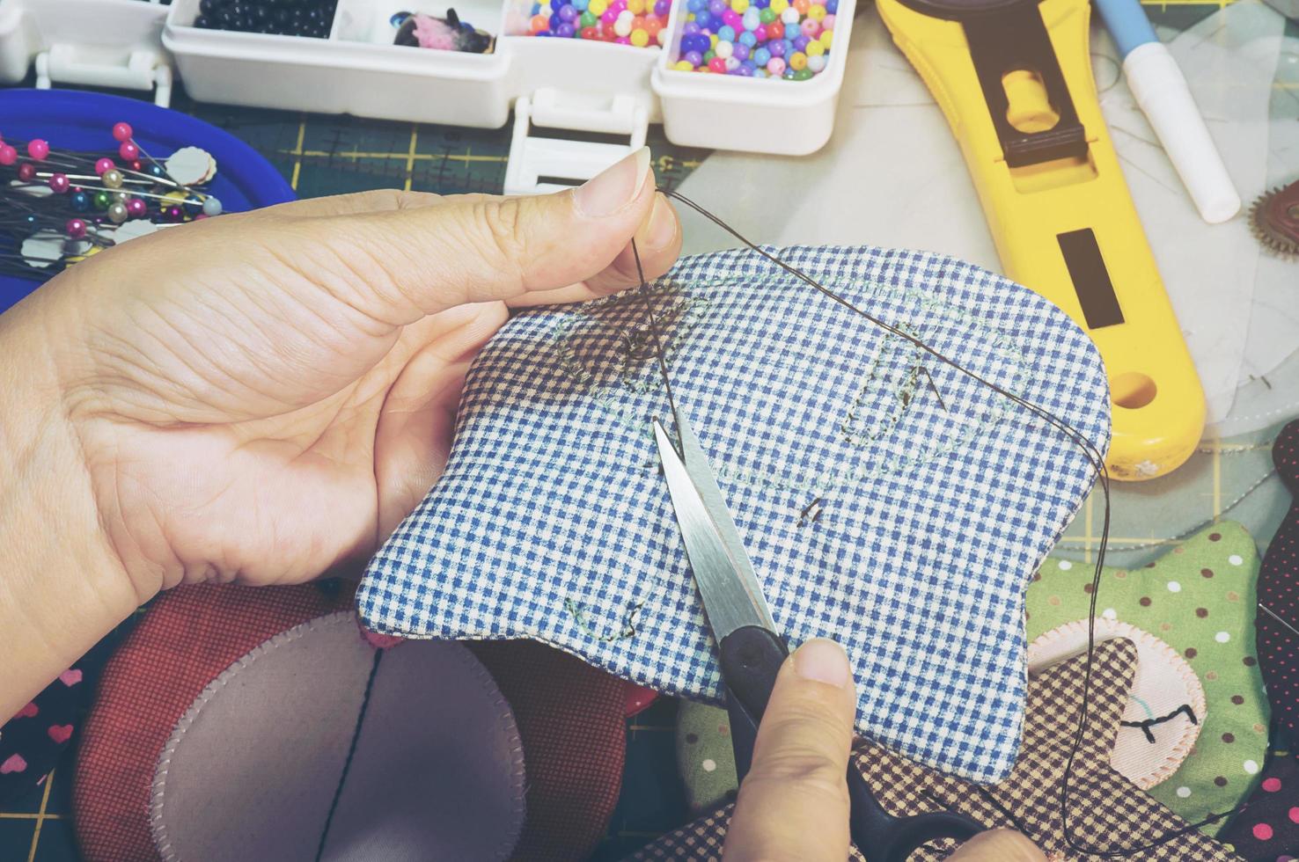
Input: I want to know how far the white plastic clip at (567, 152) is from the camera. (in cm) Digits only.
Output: 46.6
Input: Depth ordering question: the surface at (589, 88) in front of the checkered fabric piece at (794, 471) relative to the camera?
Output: Nope.
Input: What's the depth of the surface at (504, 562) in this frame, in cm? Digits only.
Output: 34.8
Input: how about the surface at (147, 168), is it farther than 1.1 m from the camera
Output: Nope.
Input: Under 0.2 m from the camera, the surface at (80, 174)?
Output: Nope.
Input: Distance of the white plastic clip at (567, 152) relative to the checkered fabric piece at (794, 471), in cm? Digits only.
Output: 14.9
